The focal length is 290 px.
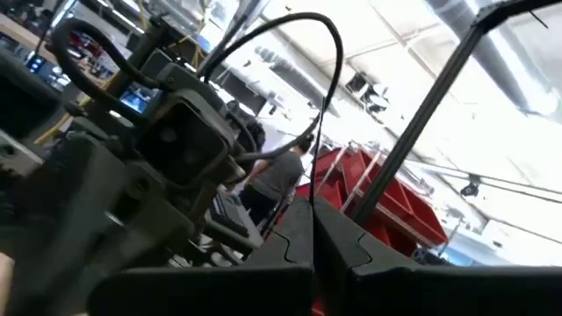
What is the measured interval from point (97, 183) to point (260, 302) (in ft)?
0.417

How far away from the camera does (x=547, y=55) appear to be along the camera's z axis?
2.196 metres

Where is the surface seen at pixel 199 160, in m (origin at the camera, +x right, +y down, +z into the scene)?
(-0.051, 0.000, 0.175)

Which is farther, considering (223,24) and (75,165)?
(223,24)

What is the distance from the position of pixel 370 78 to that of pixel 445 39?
141.9 centimetres

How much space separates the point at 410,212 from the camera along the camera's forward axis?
7.355 ft

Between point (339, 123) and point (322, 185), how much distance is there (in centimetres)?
204.2

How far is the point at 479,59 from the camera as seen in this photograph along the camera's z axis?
2020 millimetres

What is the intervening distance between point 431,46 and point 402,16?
44.1 cm

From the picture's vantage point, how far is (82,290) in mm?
122

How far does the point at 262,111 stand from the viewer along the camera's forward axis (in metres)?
4.934

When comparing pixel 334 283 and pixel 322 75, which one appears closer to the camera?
pixel 334 283

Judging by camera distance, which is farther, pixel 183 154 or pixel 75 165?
pixel 183 154

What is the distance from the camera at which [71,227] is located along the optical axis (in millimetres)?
121

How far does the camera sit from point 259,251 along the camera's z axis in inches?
2.53

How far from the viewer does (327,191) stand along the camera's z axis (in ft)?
7.919

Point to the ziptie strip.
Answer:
[314, 166]

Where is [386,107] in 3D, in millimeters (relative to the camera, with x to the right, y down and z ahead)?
(1452, -748, 3982)
